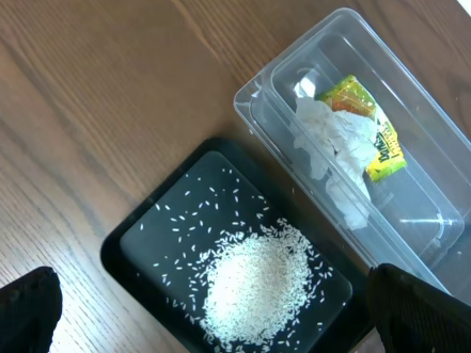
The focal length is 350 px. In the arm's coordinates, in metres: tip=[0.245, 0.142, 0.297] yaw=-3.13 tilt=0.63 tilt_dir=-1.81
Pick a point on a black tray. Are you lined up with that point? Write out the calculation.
Black tray: pixel (141, 245)
Going straight down, the gripper lands at: (161, 231)
Error right in the picture ≈ -0.022 m
Error up in the picture ≈ -0.016 m
Picture right, in the arm's axes = (cos(yaw), sin(yaw)) = (cos(-3.13), sin(-3.13)) = (-1.000, -0.012)
Picture up, in the arm's axes = (-sin(yaw), cos(yaw)) = (0.012, -1.000)
Move = error right × picture right + error up × picture up = -0.022 × (-1.000, -0.012) + (-0.016) × (0.012, -1.000) = (0.022, 0.016) m
Goal = tip + move = (0.245, 0.142) + (0.022, 0.016) = (0.267, 0.158) m
Length of the move = √(0.022² + 0.016²) = 0.027 m
Lined up (within 0.02 m)? 0.027 ≥ 0.02, so no
